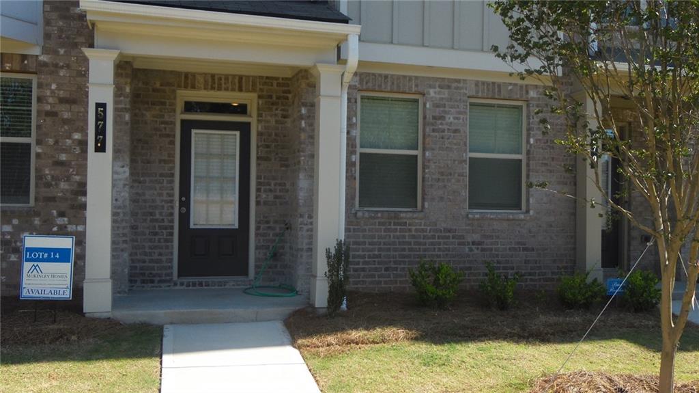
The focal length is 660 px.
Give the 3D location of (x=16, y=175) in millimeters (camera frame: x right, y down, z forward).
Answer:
(-4038, -249, 8047)

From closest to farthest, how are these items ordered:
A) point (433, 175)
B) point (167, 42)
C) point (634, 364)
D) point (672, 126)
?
point (672, 126), point (634, 364), point (167, 42), point (433, 175)

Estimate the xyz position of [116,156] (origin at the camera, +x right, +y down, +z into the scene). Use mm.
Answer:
(-2881, -498, 8195)

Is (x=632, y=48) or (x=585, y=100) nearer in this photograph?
(x=632, y=48)

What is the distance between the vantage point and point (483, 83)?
9.18 meters

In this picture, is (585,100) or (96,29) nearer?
(96,29)

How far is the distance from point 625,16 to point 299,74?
4.52m

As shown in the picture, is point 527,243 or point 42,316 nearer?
point 42,316

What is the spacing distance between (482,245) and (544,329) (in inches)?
83.2

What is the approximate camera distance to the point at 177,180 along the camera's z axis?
346 inches

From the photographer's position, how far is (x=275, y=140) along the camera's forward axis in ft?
29.8

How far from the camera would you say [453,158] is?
355 inches

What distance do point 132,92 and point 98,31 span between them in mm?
1497

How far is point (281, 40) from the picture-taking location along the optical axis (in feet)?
24.5

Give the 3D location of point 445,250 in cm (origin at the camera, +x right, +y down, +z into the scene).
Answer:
(129, 73, 894)

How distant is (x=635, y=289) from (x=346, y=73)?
440 centimetres

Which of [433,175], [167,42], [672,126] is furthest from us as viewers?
[433,175]

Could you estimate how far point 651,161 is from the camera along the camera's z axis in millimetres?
4586

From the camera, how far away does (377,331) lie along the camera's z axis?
22.4 ft

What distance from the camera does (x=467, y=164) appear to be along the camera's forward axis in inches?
357

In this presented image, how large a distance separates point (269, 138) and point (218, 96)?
89cm

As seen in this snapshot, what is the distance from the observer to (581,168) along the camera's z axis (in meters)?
9.31

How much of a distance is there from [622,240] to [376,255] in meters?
4.37
